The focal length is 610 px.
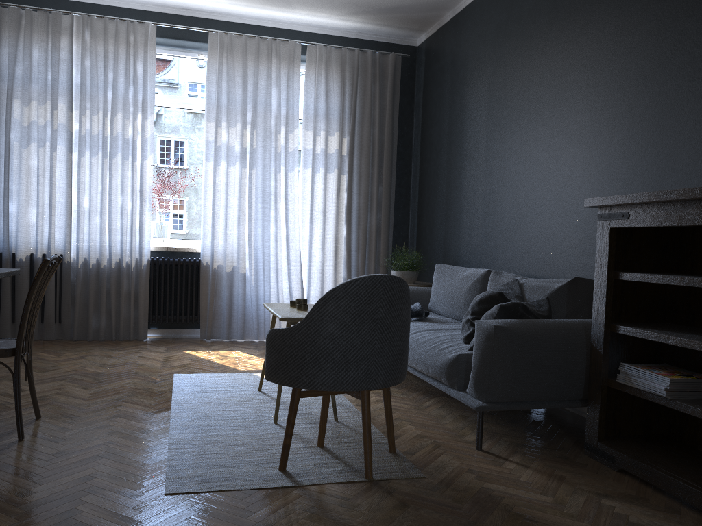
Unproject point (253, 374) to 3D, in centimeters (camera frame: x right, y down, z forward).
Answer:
(-67, 70, 418)

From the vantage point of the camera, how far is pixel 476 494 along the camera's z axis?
2.28 meters

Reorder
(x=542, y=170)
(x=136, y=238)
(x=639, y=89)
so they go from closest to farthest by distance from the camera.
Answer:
(x=639, y=89) → (x=542, y=170) → (x=136, y=238)

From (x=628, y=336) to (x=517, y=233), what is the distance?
5.01 ft

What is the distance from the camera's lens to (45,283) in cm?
288

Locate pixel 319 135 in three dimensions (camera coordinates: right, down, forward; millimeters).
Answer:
(-292, -1287, 5689)

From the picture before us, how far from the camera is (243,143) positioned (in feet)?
18.1

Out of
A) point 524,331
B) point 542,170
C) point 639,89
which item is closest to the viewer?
point 524,331

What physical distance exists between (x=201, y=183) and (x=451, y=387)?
12.1 ft

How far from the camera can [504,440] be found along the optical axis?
2.94 metres

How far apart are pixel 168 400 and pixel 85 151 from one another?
2766 mm

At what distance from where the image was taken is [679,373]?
2461mm

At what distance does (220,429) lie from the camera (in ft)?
9.62

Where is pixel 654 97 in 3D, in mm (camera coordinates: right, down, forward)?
(1496, -864, 2997)

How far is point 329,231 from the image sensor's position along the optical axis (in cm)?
577

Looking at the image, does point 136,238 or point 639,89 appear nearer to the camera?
point 639,89

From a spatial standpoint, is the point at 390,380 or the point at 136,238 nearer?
the point at 390,380

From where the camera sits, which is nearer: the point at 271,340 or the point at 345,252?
the point at 271,340

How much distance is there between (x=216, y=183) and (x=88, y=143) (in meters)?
1.12

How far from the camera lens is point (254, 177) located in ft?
18.2

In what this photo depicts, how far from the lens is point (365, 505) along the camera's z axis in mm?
2150

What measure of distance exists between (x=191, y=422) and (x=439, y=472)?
127cm

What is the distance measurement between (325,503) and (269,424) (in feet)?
3.11
